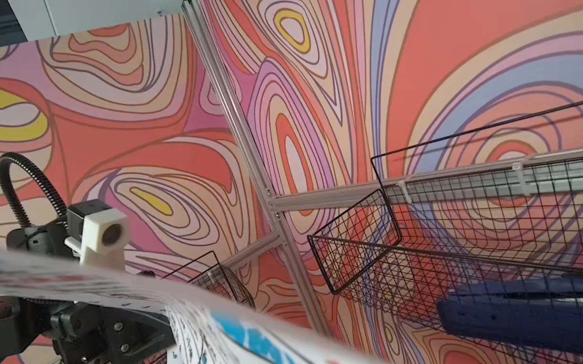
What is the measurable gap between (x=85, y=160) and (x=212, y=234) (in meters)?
0.31

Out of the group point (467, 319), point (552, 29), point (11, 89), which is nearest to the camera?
point (467, 319)

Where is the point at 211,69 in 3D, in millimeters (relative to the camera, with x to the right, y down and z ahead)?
(-200, -255, 849)

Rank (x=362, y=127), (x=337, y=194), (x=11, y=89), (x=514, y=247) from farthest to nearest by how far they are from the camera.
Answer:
1. (x=11, y=89)
2. (x=337, y=194)
3. (x=362, y=127)
4. (x=514, y=247)

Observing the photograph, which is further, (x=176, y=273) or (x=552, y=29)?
(x=176, y=273)

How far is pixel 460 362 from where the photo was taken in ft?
1.78

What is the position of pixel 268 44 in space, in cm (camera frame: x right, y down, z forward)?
(-4.6, -25.3, 69.0)

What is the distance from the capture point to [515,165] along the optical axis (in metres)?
0.33

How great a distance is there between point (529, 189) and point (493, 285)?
113mm

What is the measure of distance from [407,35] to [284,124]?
13.51 inches

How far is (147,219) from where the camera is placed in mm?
747

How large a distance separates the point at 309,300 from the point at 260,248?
211 mm

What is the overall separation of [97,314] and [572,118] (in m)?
0.49

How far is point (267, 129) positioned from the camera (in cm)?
80.3

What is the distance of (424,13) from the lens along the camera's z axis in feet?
1.38

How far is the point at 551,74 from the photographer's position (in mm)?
329

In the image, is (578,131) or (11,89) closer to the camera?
(578,131)

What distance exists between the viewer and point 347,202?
59.3 centimetres

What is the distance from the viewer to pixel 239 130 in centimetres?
86.1

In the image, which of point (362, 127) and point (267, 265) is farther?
point (267, 265)

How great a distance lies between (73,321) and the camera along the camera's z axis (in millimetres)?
282

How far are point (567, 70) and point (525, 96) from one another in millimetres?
40

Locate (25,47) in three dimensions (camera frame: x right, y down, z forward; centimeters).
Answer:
(-52.7, -24.3, 68.4)
